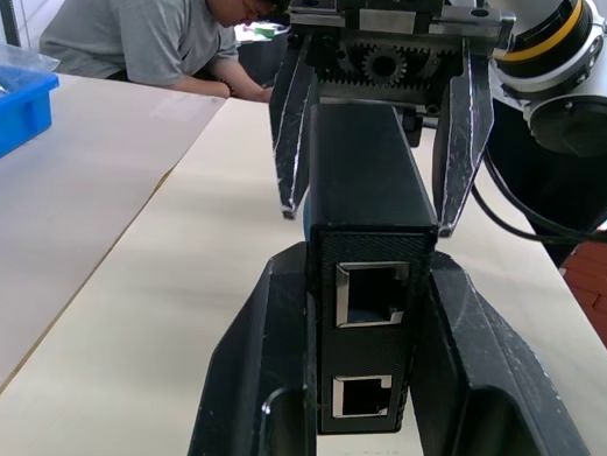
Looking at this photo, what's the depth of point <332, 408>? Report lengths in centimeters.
About 8.7 centimeters.
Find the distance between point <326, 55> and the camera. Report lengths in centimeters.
About 16.0 centimeters.
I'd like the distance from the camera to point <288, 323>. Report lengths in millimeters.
About 69 millimeters.
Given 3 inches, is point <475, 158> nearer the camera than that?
No.
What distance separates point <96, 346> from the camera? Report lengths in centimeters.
About 28.6 centimeters.
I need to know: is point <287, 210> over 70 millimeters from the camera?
Yes.
